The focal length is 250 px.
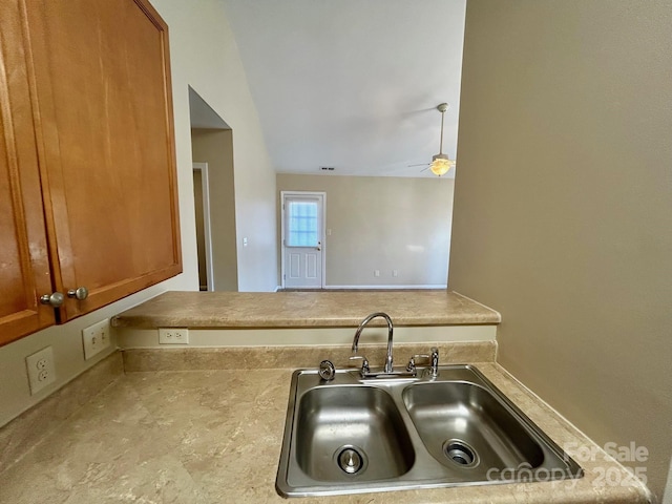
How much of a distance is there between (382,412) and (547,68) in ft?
4.18

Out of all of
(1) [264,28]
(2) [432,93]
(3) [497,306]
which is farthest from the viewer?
(2) [432,93]

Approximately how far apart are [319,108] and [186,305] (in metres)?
3.12

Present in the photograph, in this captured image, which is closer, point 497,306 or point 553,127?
point 553,127

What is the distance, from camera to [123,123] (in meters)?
0.67

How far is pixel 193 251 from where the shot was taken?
63.7 inches

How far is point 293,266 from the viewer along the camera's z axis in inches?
219

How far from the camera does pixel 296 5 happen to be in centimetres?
218

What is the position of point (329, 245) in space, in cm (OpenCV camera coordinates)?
(-15, -15, 549)

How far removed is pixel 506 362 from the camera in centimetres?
100

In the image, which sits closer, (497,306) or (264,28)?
(497,306)

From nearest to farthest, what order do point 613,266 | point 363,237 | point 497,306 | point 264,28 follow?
point 613,266, point 497,306, point 264,28, point 363,237

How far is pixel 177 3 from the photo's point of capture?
1431 mm

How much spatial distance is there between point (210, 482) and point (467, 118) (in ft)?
5.34

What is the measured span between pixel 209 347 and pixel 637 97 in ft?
4.71

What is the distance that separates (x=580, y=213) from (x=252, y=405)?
1112 mm

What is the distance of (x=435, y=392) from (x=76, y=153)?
49.7 inches

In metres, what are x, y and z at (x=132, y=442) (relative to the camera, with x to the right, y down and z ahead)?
(-0.53, 0.50, 0.66)

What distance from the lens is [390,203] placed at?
548cm

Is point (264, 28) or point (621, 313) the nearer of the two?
point (621, 313)

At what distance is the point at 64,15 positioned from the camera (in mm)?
502

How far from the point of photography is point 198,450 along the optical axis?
638mm

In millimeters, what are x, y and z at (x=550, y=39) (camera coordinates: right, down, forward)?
(673, -667, 794)
